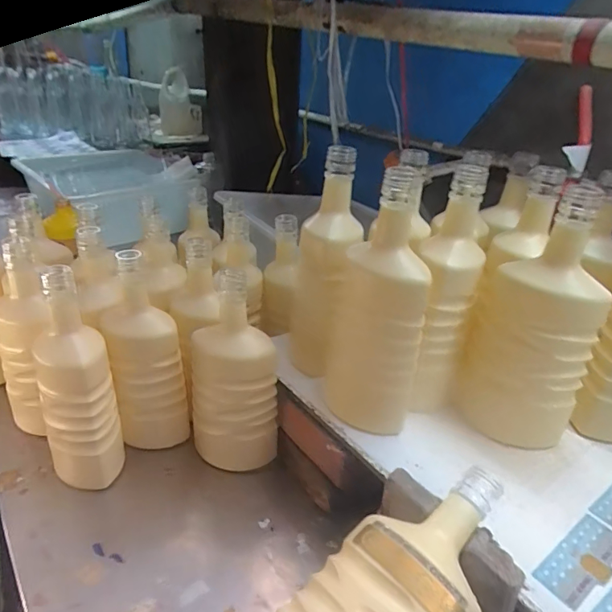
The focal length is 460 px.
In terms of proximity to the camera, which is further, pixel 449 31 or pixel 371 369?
pixel 449 31

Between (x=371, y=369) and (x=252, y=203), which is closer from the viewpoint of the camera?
(x=371, y=369)

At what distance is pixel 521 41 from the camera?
52.8 cm

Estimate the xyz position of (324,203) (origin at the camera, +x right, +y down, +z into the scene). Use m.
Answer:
(0.021, -0.117, 0.532)

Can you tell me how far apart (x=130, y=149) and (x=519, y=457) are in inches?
47.04

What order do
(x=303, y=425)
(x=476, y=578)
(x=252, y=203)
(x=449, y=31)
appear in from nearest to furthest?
(x=476, y=578) < (x=303, y=425) < (x=449, y=31) < (x=252, y=203)

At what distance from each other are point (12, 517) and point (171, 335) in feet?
0.837

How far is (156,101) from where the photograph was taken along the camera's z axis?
50.83 inches

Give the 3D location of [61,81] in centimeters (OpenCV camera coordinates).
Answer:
(-60.2, -55.3, 114.3)

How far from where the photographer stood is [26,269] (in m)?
0.515

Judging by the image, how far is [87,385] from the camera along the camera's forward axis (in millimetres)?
478

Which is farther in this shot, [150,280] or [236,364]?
[150,280]

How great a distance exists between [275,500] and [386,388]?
20.3 centimetres

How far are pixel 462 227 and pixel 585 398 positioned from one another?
227mm

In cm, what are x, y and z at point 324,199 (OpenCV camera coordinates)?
(2.1, -12.1, 52.7)

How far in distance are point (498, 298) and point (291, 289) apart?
277 millimetres

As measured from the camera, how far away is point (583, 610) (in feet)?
1.099

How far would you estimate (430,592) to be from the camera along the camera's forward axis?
30.2cm

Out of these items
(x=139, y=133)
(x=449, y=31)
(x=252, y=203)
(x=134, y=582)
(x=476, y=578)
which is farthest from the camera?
(x=139, y=133)

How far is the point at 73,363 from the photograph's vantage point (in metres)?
0.458

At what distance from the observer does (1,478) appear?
535mm

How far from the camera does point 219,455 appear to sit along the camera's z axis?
577mm

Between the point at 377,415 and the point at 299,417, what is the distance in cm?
9.3
